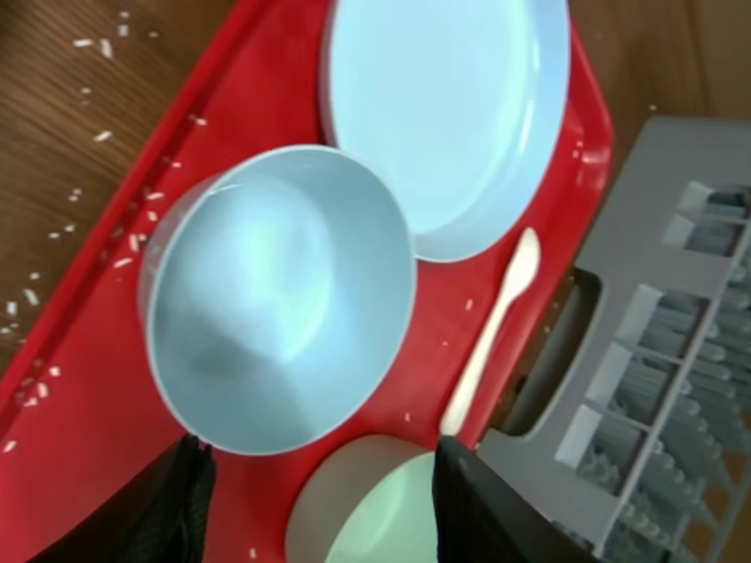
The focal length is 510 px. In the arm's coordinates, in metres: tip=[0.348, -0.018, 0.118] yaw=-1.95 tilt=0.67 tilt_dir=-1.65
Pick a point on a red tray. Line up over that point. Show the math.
Red tray: at (11, 499)
Spot straight below the gripper: (118, 295)
Offset right in the image ≈ -0.046 m
Offset up in the image ≈ -0.073 m
Image right, in the arm's axes = (cos(yaw), sin(yaw)) = (cos(-1.95), sin(-1.95)) = (-0.370, -0.929)
Image up, in the arm's axes = (-sin(yaw), cos(yaw)) = (0.929, -0.370)
Move = offset right · image right + offset up · image up = -0.046 · (-0.370, -0.929) + (-0.073) · (0.929, -0.370) = (-0.051, 0.070) m
Target = tip + move = (0.348, -0.018) + (-0.051, 0.070) = (0.297, 0.052) m
Distance to move = √((-0.051)² + 0.070²) = 0.087 m
Lined up to begin with (within 0.02 m)? 0.087 ≥ 0.02, so no
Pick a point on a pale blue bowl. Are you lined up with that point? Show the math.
Pale blue bowl: at (279, 272)
Spot straight below the gripper: (118, 295)
Offset right in the image ≈ 0.072 m
Offset up in the image ≈ -0.002 m
Image right, in the arm's axes = (cos(yaw), sin(yaw)) = (cos(-1.95), sin(-1.95)) = (-0.370, -0.929)
Image up, in the arm's axes = (-sin(yaw), cos(yaw)) = (0.929, -0.370)
Move = offset right · image right + offset up · image up = 0.072 · (-0.370, -0.929) + (-0.002) · (0.929, -0.370) = (-0.028, -0.066) m
Target = tip + move = (0.348, -0.018) + (-0.028, -0.066) = (0.320, -0.084) m
Distance to move = √((-0.028)² + (-0.066)²) = 0.072 m
Lined up (within 0.02 m)? 0.072 ≥ 0.02, so no
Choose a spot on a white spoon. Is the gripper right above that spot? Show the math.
White spoon: at (521, 271)
Spot straight below the gripper: (118, 295)
Offset right in the image ≈ 0.269 m
Offset up in the image ≈ -0.030 m (as if seen from straight overhead; perspective puts the point's pixel above the landing spot)
Image right, in the arm's axes = (cos(yaw), sin(yaw)) = (cos(-1.95), sin(-1.95)) = (-0.370, -0.929)
Image up, in the arm's axes = (-sin(yaw), cos(yaw)) = (0.929, -0.370)
Move = offset right · image right + offset up · image up = 0.269 · (-0.370, -0.929) + (-0.030) · (0.929, -0.370) = (-0.127, -0.239) m
Target = tip + move = (0.348, -0.018) + (-0.127, -0.239) = (0.221, -0.257) m
Distance to move = √((-0.127)² + (-0.239)²) = 0.271 m
Lined up (within 0.02 m)? 0.271 ≥ 0.02, so no
